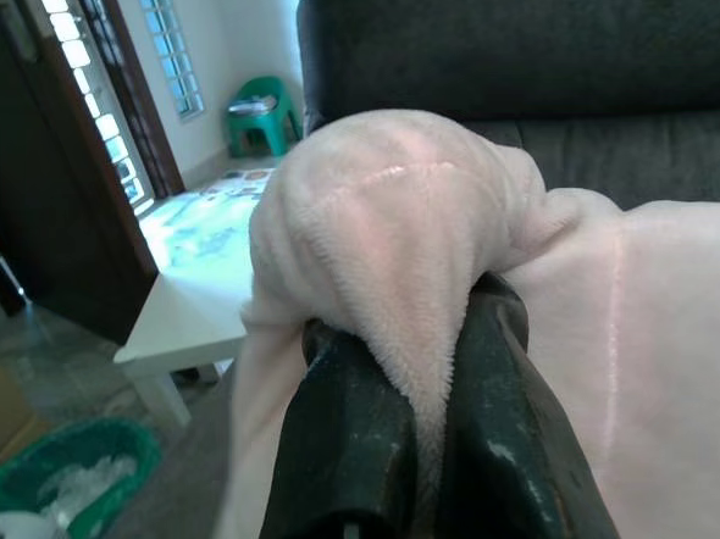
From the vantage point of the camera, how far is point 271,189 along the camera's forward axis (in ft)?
0.25

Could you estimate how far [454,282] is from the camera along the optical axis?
6.6 cm

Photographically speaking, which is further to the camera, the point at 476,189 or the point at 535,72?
the point at 535,72

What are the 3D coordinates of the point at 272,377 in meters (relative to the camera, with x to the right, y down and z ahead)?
(-0.021, 0.026, 0.121)

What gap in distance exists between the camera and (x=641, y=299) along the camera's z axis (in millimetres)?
110

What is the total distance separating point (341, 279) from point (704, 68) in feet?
1.89

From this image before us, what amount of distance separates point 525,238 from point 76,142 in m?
1.14

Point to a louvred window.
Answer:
[82, 65]

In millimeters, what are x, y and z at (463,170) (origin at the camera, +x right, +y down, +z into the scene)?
(16, -15, 75)

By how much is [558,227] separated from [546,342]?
0.03 m

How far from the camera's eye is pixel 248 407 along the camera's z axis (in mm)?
124

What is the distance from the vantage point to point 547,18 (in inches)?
19.24

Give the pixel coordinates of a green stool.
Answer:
[265, 111]

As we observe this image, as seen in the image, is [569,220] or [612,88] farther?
[612,88]

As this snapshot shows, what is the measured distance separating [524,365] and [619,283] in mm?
64

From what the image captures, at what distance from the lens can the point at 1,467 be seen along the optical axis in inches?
33.18

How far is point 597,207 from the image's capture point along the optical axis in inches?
4.76

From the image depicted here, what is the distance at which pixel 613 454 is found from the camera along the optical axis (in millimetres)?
96
